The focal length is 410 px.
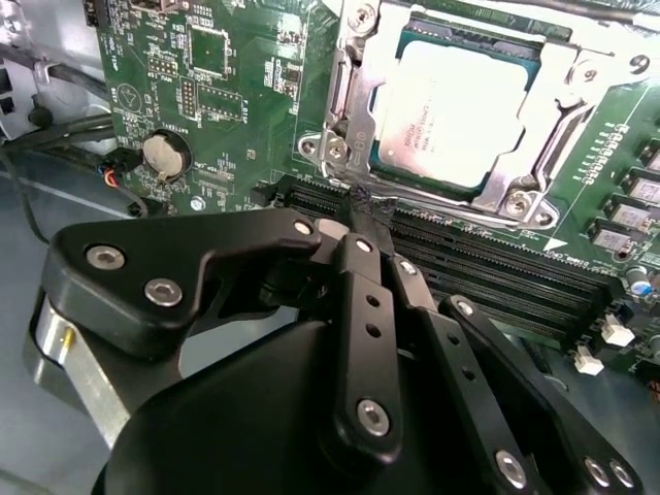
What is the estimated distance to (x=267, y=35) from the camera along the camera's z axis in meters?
0.145

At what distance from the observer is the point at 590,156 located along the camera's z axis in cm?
13.5

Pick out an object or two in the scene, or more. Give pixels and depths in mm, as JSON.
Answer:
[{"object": "cpu", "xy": [448, 99], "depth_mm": 131}, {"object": "thin lever", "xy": [564, 138], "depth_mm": 131}, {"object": "cover", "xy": [520, 183], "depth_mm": 144}]

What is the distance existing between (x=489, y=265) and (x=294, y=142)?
0.095 metres

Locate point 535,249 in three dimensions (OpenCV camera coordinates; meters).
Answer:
(0.082, 0.001, 0.161)

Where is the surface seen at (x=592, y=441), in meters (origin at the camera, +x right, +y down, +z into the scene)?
(0.055, 0.041, 0.084)

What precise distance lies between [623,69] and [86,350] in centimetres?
15.2

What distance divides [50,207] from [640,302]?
0.901ft

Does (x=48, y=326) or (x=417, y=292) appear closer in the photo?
(x=48, y=326)

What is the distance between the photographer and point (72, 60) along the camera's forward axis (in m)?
0.195

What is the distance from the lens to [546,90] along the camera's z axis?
12.3 centimetres

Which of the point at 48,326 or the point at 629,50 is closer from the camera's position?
the point at 48,326

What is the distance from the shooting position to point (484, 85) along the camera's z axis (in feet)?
0.413

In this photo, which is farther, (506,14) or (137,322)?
(506,14)

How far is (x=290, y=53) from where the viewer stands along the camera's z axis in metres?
0.146

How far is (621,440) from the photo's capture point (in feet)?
0.521

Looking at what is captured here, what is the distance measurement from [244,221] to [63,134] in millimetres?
168

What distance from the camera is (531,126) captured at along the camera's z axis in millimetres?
130
